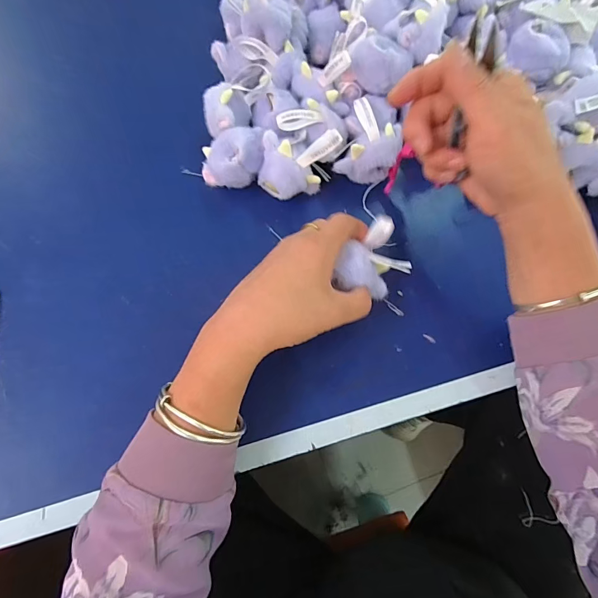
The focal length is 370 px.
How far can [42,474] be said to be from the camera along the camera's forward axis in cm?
29.5

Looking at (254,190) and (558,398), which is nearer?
(558,398)

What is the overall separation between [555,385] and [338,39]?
0.37 meters

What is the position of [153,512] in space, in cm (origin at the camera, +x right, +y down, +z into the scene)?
(-9.1, 13.3, 23.1)

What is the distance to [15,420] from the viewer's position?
1.015 feet

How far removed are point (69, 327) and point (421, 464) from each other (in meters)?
0.74

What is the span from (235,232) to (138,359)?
0.15 meters

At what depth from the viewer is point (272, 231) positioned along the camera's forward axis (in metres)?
0.37

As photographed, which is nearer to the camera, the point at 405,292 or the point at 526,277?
the point at 526,277

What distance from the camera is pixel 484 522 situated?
1.316 feet

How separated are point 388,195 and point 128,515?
1.153 feet

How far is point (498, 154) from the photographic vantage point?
0.24m

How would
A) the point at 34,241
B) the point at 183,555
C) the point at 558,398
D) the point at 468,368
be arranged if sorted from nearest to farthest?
1. the point at 183,555
2. the point at 558,398
3. the point at 468,368
4. the point at 34,241

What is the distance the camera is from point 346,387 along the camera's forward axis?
321 millimetres

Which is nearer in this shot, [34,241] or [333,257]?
[333,257]

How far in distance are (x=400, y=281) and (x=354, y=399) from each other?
0.397 ft

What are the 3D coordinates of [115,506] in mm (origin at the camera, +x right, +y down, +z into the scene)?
(-118, 134, 240)

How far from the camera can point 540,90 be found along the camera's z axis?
38.3cm

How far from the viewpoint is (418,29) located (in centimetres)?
35.5

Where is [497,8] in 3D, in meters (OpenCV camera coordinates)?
(0.213, -0.313, 0.398)

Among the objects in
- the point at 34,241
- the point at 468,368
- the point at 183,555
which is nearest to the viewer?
the point at 183,555

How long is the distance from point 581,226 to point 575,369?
4.00 inches

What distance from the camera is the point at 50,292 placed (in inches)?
13.47
